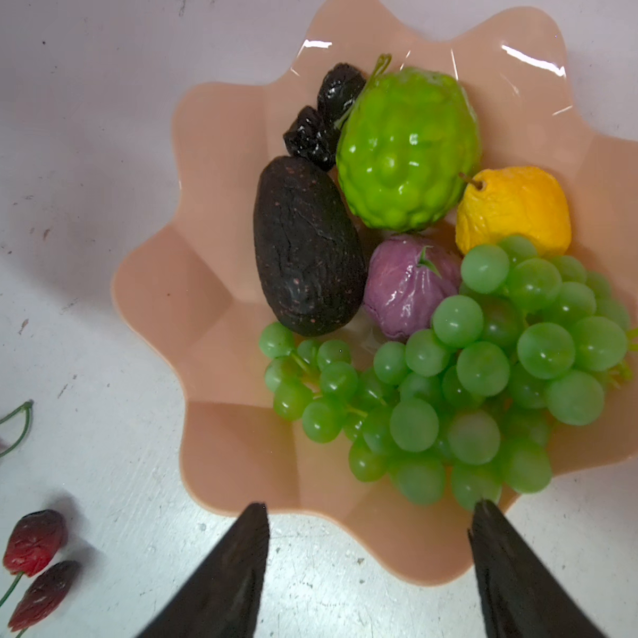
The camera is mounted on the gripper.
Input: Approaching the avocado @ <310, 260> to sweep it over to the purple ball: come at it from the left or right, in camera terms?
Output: left
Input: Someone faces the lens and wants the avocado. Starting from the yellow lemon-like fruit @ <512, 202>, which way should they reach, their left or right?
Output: right
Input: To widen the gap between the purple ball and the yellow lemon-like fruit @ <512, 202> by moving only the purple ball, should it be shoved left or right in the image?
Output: left
